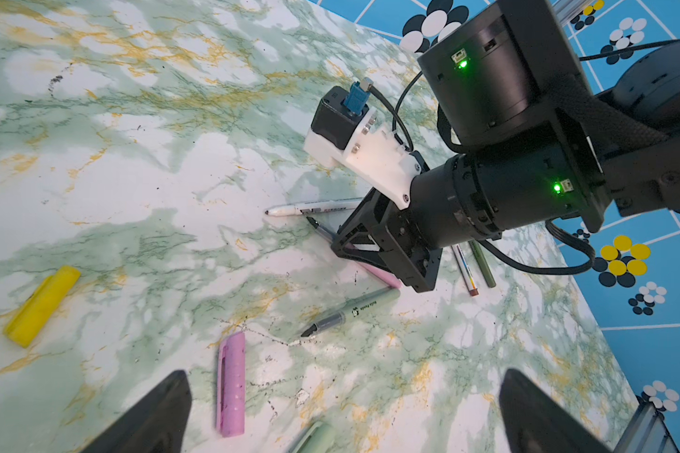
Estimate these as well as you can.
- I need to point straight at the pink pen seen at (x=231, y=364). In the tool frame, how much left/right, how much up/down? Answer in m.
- Left 0.072 meters, down 0.095 meters
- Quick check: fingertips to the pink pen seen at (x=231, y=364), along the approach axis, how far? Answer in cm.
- 8.2 centimeters
